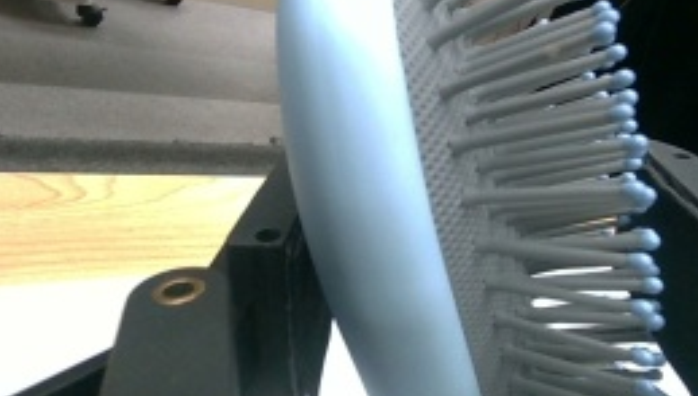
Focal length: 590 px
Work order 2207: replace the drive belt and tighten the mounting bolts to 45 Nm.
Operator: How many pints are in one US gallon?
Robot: 8 pints
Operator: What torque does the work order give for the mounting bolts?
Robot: 45 Nm
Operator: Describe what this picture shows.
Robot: A light blue hairbrush with grey bristles is seen up close between black gripper parts, with a wood-grain surface and a grey area behind it.
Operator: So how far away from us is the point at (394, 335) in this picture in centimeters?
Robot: 7.1cm, roughly.
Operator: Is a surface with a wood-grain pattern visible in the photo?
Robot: Yes, on the left side.
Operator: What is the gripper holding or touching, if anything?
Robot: It appears to be holding a light blue hairbrush with grey bristles.
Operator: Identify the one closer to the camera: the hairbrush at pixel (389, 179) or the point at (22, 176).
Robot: The hairbrush at pixel (389, 179) is closer to the camera.
